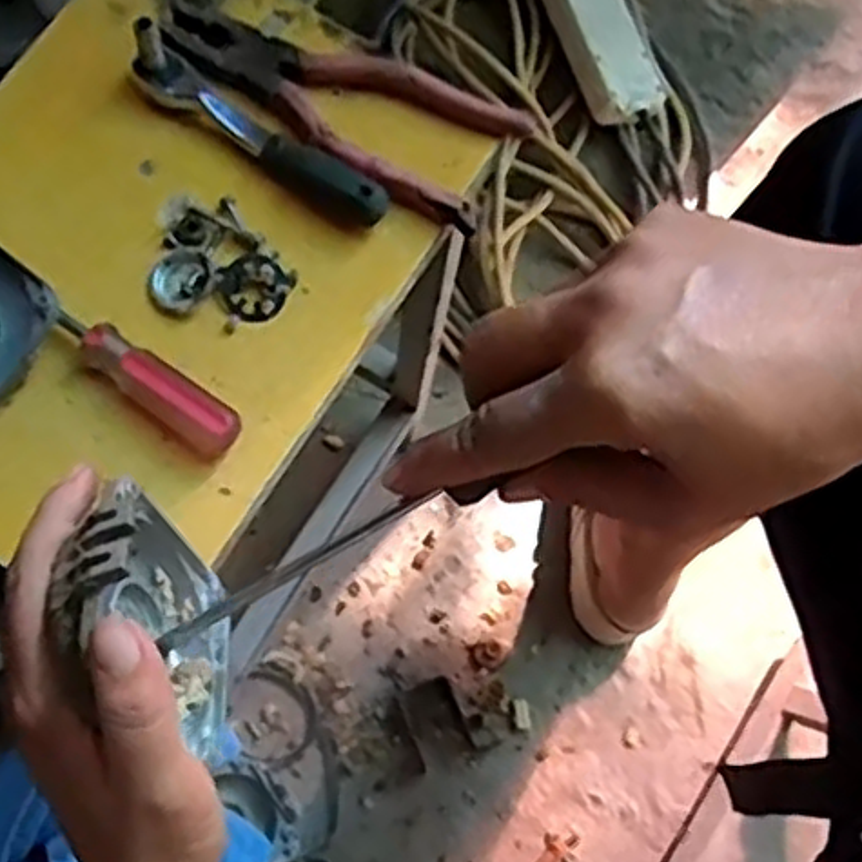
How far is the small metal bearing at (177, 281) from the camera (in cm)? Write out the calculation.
Edges: (147, 280), (215, 280)
Actual size parallel to the image plane ≈ 3.4 cm
Apparent size = 215 - 147 = 68 px
Focal length ≈ 1050 px
Distance = focal length × actual size / apparent size = 1050 × 3.4 / 68 = 52.5 cm
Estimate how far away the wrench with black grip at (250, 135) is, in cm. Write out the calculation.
Edges: (135, 41), (379, 221)
Actual size parallel to the image plane ≈ 15.2 cm
Apparent size = √((379 - 135)² + (221 - 41)²) = 303 px
Distance = focal length × actual size / apparent size = 1050 × 15.2 / 303 = 52.7 cm
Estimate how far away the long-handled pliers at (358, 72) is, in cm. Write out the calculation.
Edges: (173, 0), (497, 139)
Actual size parallel to the image plane ≈ 18.2 cm
Apparent size = √((497 - 173)² + (139 - 0)²) = 353 px
Distance = focal length × actual size / apparent size = 1050 × 18.2 / 353 = 54.1 cm
